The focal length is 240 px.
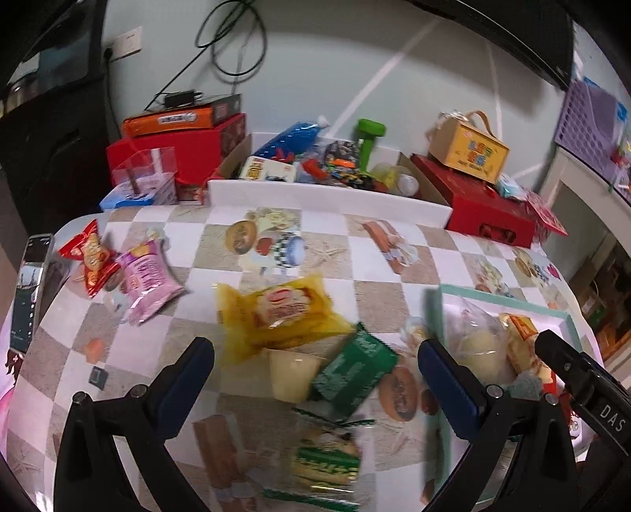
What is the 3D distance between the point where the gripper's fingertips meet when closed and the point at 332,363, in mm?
59

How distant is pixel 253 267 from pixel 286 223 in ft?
0.257

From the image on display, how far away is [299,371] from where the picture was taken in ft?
0.537

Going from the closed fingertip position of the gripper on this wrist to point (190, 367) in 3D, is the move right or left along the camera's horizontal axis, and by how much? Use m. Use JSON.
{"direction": "left", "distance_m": 0.048}

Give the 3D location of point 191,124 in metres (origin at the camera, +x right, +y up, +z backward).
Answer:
(-0.238, 0.284, -0.363)

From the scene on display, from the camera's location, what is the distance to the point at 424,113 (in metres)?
0.496

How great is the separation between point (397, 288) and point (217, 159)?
1.282 ft

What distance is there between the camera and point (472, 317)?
8.44 inches

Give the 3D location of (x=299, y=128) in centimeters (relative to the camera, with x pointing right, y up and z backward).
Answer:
(-3.3, 32.1, -48.0)

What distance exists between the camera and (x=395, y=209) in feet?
1.190

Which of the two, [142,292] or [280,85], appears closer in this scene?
[142,292]

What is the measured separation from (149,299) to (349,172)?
1.537 ft

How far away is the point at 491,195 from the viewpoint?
18.34 inches

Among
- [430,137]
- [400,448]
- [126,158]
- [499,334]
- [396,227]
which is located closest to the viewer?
[400,448]

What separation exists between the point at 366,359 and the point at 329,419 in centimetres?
5.6

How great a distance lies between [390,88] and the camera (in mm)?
458

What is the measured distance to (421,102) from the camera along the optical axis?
0.474 m

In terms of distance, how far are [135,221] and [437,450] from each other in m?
0.443

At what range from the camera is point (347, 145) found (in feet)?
1.718

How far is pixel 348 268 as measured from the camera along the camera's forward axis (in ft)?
0.917

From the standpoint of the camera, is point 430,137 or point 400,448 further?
point 430,137

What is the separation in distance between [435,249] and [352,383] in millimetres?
245

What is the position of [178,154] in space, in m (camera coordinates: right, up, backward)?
(-0.271, 0.232, -0.388)

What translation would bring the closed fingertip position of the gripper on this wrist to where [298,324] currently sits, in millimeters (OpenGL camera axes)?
(-12, -7, -57)

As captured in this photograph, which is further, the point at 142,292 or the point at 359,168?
the point at 359,168

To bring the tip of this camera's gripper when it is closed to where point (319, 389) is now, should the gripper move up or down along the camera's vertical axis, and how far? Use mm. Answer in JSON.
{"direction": "down", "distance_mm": 50}

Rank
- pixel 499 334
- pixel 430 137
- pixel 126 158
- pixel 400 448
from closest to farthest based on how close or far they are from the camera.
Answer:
pixel 400 448, pixel 499 334, pixel 126 158, pixel 430 137
